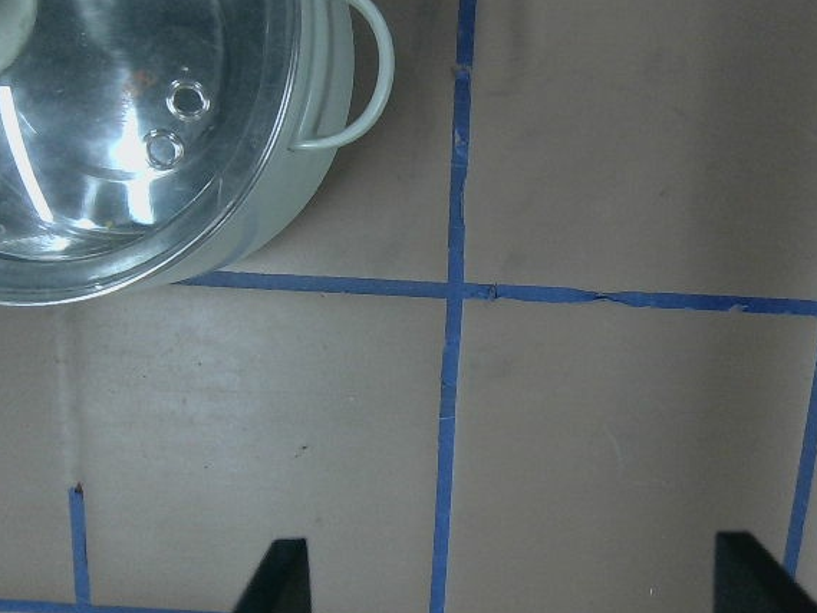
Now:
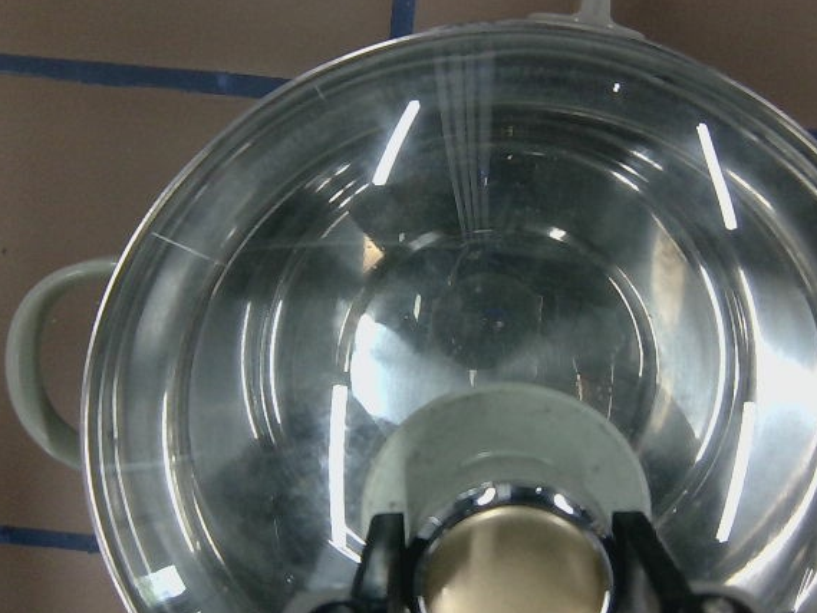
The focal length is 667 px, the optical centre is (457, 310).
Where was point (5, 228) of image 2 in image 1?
out of view
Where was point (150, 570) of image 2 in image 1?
out of view
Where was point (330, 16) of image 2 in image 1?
out of view
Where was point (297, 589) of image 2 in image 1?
out of view
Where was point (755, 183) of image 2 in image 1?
out of view
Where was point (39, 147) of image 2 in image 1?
out of view
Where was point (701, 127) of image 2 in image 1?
out of view
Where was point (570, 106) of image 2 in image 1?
out of view
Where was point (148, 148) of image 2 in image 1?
out of view
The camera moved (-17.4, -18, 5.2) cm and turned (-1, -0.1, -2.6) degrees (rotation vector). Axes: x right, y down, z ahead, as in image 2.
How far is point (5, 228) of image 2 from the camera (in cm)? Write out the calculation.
Match in image 1: out of view, so can't triangulate
Estimated depth ≈ 29.2 cm
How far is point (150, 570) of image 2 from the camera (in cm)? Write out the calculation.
Match in image 1: out of view, so can't triangulate
Estimated depth ≈ 19.5 cm
